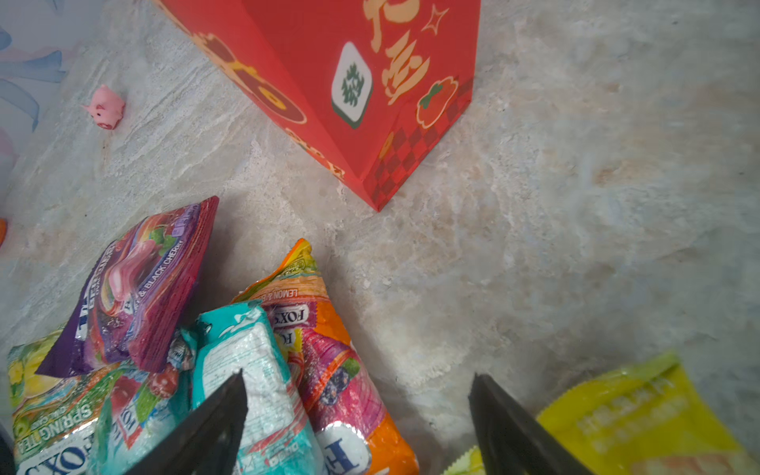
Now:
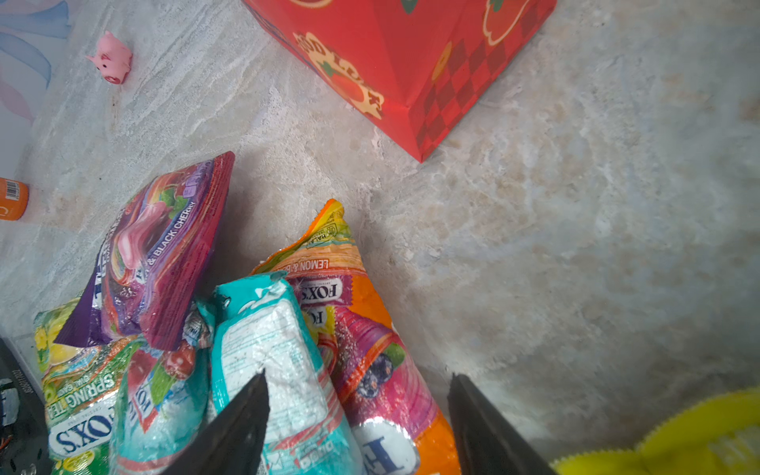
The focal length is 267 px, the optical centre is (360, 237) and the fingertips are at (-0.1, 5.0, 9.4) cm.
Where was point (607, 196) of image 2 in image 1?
[510, 236]
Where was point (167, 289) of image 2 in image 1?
[156, 318]
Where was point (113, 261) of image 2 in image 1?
[103, 294]
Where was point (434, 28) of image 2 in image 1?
[378, 128]
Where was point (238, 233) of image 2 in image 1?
[220, 267]
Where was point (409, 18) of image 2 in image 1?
[356, 130]
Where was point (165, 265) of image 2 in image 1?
[154, 296]
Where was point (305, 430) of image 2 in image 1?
[274, 433]
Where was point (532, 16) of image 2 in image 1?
[455, 107]
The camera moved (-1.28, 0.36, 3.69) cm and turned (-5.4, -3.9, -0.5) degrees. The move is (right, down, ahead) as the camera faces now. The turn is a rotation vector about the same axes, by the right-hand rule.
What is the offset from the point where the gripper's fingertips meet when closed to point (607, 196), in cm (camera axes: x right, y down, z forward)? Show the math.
In image 1: (510, 236)
Lens distortion: small
Corrected for the turn = (510, 236) rotated by (5.4, 3.9, 0.5) degrees = (536, 212)
Parallax in x = 536 - 607 = -71 px
Pixels from centre = 536 - 360 = 176 px
Depth = (focal length * move right - pixels from centre * move ahead) / parallax = (267 * (-1.28) - 176 * 3.69) / (-71) = (-341.76 - 649.44) / (-71) = -991.2 / (-71) = 14.0 cm
Right of the camera: about 13.0 cm
Down from the camera: about -2.0 cm
From the fingertips = (right, down, depth) - fingertips = (13.0, -2.0, 14.0) - (-0.1, 5.0, 9.4) = (13.1, -7.0, 4.6) cm
Between the fingers? no
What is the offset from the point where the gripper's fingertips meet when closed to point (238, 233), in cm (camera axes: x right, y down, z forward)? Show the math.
In image 1: (220, 267)
Lens distortion: small
Corrected for the turn = (220, 267) rotated by (5.4, 3.9, 0.5) degrees = (243, 240)
Parallax in y = 240 - 233 = 7 px, too small to triangulate
Estimated depth: about 22.7 cm
Right of the camera = (x - centre x) * depth / focal length = (238 - 360) * 22.7 / 267 = -10.4 cm
Down from the camera = (y - centre y) * depth / focal length = (233 - 237) * 22.7 / 267 = -0.3 cm
From the fingertips = (right, down, depth) - fingertips = (-10.4, -0.3, 22.7) - (-0.1, 5.0, 9.4) = (-10.3, -5.3, 13.3) cm
Between the fingers? no
